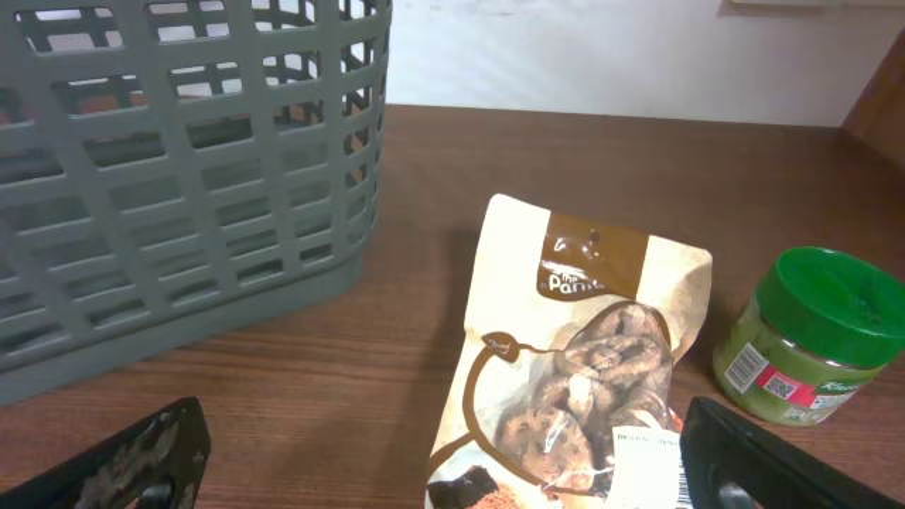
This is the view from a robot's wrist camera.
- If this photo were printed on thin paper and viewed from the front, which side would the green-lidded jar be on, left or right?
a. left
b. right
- b
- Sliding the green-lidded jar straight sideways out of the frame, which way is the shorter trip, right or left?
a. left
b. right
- b
